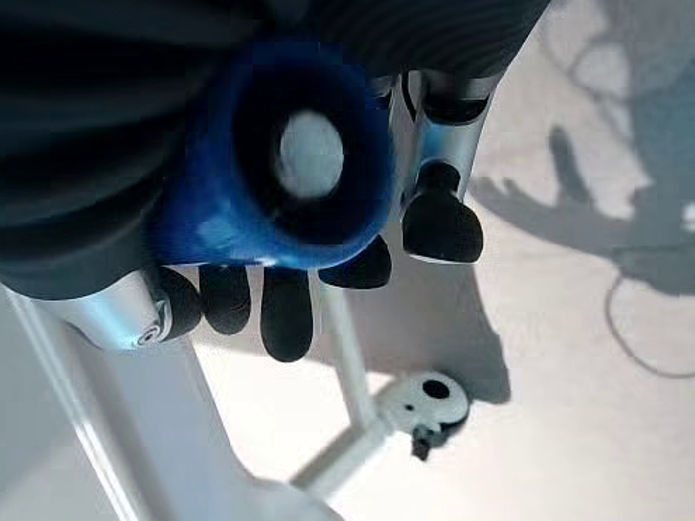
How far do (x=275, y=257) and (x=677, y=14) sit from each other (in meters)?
0.510

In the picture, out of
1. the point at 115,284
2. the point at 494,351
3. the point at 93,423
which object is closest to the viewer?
the point at 115,284

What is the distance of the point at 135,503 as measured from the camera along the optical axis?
16.3 cm

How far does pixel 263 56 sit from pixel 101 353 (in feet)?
0.455

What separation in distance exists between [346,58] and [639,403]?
590 millimetres

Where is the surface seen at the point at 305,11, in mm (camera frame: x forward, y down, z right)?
(62, -32, -6)

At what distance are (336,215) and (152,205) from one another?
0.028 m

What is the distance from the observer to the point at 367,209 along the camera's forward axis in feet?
0.225

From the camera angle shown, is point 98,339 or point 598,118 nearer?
point 98,339

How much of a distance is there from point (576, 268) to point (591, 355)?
0.107 m

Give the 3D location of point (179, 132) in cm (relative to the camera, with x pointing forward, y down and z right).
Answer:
(5.8, -1.6, -2.2)

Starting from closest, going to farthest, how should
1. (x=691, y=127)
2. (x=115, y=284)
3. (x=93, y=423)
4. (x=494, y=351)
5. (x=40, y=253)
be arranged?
(x=40, y=253) → (x=115, y=284) → (x=93, y=423) → (x=691, y=127) → (x=494, y=351)

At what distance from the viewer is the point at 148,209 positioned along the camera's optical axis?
0.066 m

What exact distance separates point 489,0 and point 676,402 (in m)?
0.569

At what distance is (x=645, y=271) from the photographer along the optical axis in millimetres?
496

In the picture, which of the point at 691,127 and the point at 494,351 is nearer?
the point at 691,127

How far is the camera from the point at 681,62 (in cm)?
43.8

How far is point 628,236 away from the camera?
19.52 inches

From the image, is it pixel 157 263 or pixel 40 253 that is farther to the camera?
pixel 157 263

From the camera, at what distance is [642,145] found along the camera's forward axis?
470 millimetres

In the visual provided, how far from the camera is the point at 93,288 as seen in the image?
7.7 centimetres

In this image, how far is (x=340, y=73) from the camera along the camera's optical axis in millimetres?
65

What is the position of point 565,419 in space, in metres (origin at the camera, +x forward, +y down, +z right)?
(0.581, 0.203, 0.275)
